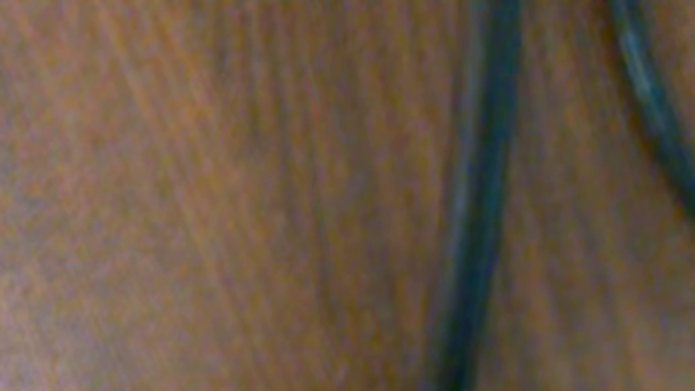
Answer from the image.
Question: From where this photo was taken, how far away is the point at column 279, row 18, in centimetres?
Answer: 11.3 centimetres

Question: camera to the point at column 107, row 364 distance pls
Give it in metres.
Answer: 0.108 metres

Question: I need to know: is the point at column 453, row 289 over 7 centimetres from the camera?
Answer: Yes

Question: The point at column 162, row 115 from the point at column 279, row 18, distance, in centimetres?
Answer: 2.5 centimetres

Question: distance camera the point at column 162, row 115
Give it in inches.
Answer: 4.4 inches

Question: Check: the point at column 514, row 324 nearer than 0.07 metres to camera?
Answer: No

